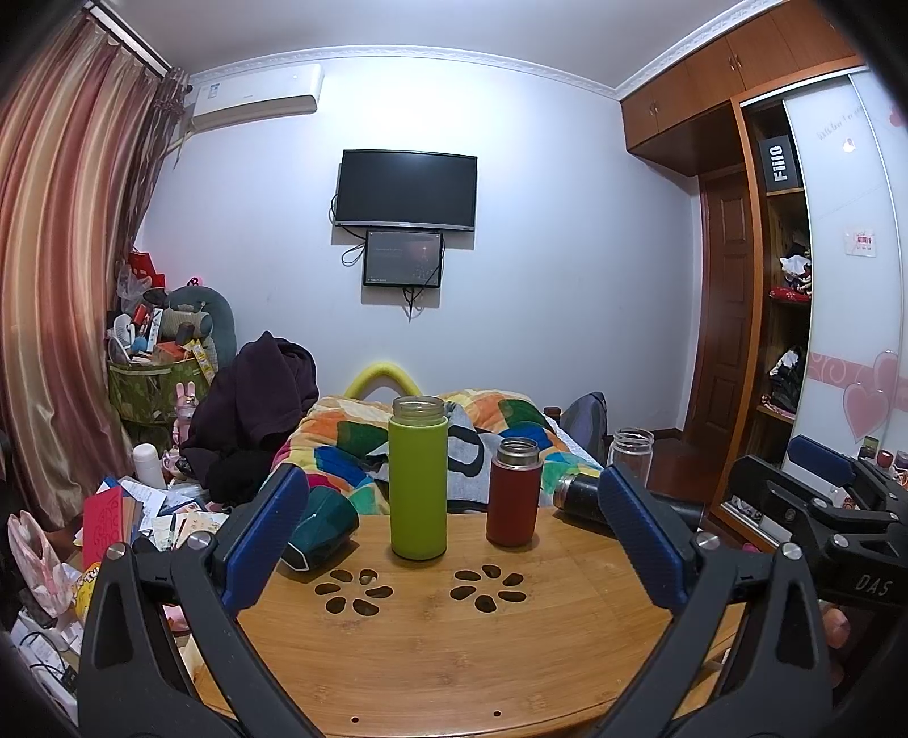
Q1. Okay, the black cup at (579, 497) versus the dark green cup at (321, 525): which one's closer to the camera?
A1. the dark green cup

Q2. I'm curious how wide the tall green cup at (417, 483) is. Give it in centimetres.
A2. 6.1 centimetres

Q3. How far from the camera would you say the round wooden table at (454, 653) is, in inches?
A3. 8.5 inches

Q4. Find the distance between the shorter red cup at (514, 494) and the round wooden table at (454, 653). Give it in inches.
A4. 7.6 inches

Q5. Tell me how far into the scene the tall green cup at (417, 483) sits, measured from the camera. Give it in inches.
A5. 13.4 inches

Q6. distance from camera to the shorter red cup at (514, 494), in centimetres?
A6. 37.0 centimetres

